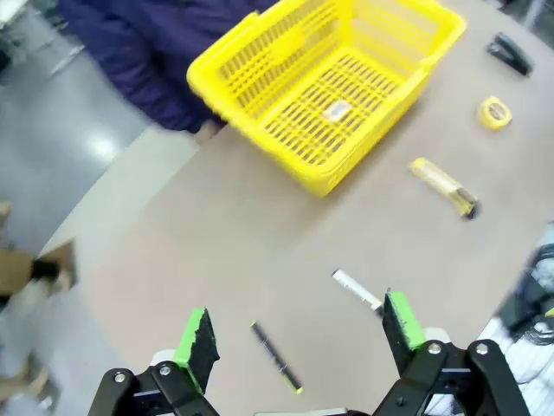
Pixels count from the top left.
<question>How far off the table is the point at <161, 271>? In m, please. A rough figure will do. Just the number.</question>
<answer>0.00</answer>
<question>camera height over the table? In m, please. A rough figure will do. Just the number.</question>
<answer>0.50</answer>
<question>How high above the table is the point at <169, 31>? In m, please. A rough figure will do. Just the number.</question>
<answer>0.14</answer>
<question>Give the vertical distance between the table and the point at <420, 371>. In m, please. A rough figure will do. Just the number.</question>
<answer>0.40</answer>
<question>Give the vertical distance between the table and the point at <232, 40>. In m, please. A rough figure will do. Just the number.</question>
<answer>0.19</answer>
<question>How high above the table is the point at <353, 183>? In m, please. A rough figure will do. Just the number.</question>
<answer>0.00</answer>
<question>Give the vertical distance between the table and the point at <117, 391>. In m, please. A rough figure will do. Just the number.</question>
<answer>0.41</answer>
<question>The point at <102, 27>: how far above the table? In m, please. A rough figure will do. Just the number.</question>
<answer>0.22</answer>
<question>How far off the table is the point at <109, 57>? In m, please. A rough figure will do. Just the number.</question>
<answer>0.15</answer>
